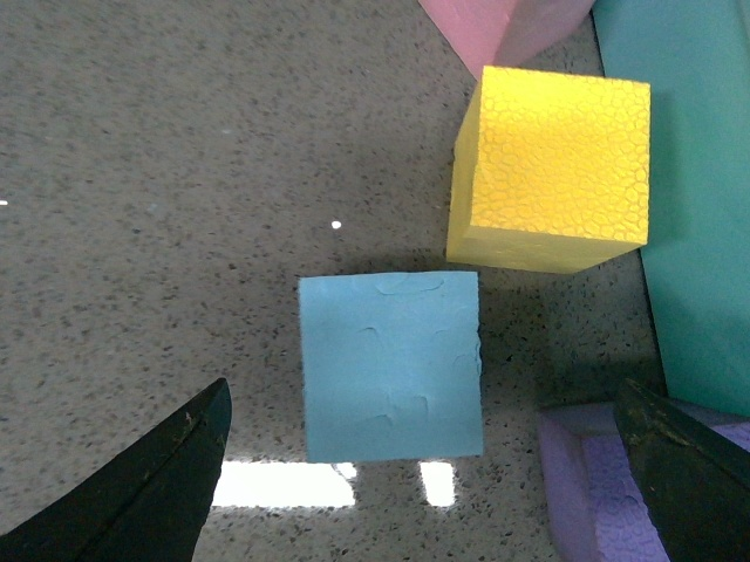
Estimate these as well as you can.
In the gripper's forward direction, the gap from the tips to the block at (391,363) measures 0.043m.
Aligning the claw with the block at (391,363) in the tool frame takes 0.003m to the left and 0.028m down.
